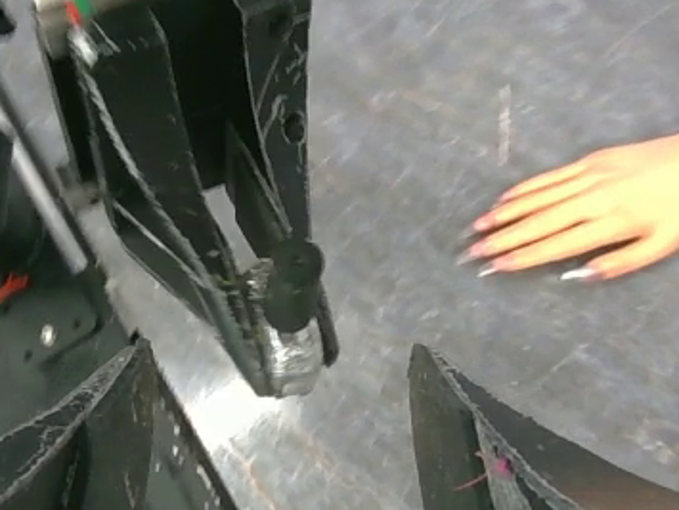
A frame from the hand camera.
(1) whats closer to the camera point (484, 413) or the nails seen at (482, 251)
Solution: point (484, 413)
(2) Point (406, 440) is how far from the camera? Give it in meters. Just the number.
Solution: 0.493
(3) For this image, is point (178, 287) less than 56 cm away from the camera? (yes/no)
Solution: yes
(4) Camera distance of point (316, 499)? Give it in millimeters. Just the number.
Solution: 482
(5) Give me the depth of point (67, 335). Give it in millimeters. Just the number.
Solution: 520
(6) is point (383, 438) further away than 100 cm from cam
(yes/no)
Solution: no
